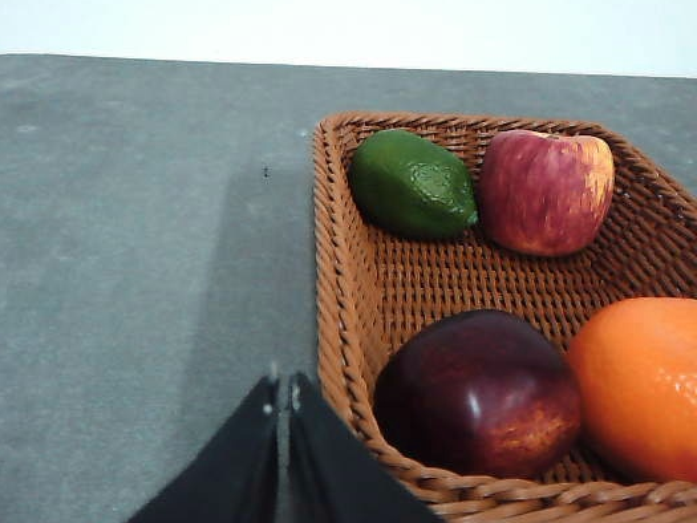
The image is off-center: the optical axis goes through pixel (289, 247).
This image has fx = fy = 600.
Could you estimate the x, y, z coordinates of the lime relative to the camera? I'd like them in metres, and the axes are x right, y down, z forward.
(0.070, -0.035, 0.344)

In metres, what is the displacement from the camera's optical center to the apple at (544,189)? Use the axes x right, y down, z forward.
(0.136, -0.031, 0.321)

